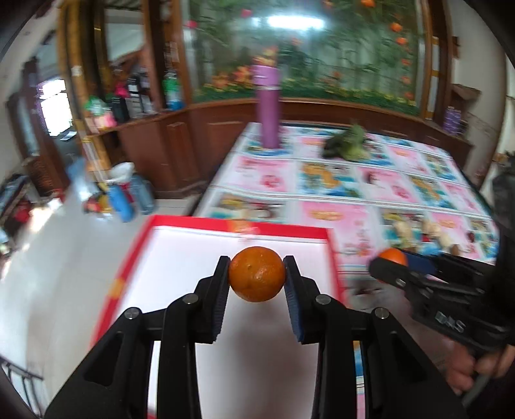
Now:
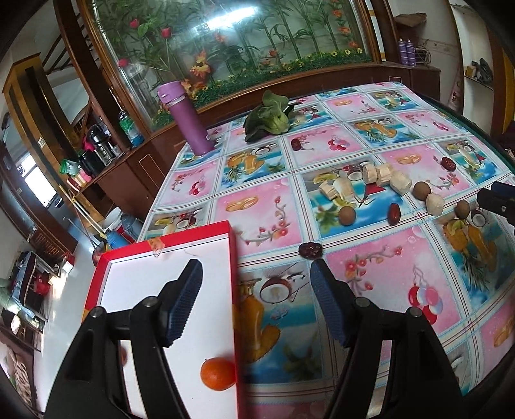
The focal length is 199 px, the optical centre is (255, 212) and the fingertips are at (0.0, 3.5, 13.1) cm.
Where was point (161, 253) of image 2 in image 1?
[244, 238]
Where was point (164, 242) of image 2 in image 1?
[254, 228]
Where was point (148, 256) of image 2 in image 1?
[225, 236]
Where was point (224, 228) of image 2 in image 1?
[322, 235]
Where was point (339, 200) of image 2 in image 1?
[405, 240]
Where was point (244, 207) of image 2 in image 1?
[327, 219]
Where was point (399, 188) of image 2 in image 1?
[444, 245]
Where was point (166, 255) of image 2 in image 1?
[245, 241]
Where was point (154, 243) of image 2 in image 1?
[241, 226]
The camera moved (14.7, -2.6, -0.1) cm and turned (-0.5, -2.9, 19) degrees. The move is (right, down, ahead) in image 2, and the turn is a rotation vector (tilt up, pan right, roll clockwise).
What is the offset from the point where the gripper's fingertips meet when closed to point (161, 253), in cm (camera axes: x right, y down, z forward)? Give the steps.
Same point in image 1: (244, 238)
Lens distortion: too large to triangulate
Estimated depth ≈ 27.6 cm
Right of the camera ≈ -14.5 cm
Down from the camera ≈ 6.3 cm
Offset = (right, down, depth) - fingertips = (-14.5, 6.3, 27.6) - (0.0, 3.5, 13.1) = (-14.5, 2.8, 14.5) cm
Between the fingers? no
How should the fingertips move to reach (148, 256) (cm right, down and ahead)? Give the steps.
Same point in image 1: (225, 236)
Lens distortion: too large to triangulate
Estimated depth ≈ 27.8 cm
Right of the camera ≈ -17.0 cm
Down from the camera ≈ 7.0 cm
Offset = (right, down, depth) - fingertips = (-17.0, 7.0, 27.8) - (0.0, 3.5, 13.1) = (-17.0, 3.5, 14.7) cm
Between the fingers? no
